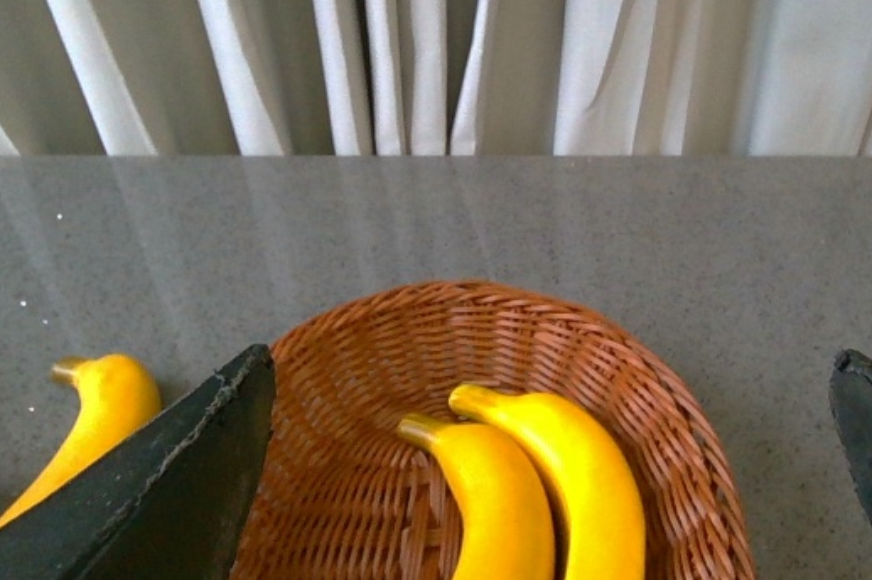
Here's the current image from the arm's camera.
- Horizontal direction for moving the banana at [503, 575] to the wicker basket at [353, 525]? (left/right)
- Left
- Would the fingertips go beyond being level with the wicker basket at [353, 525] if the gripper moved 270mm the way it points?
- Yes
